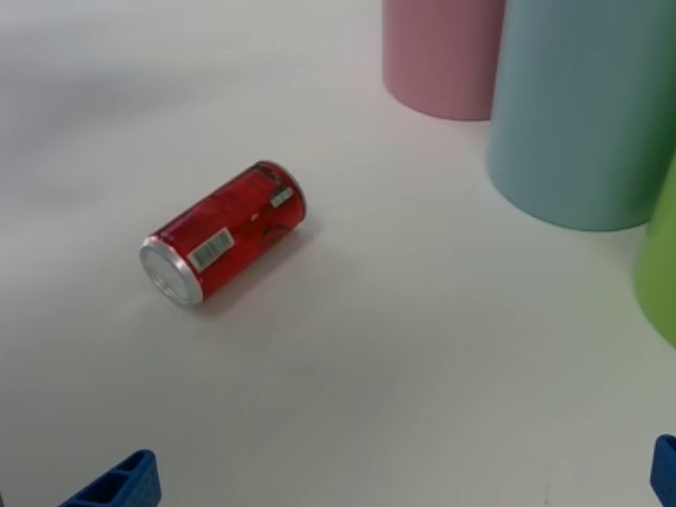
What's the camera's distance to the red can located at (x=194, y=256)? 40.2 cm.
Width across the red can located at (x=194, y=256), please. 4.8 cm.
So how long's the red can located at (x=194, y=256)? 11.2 cm.
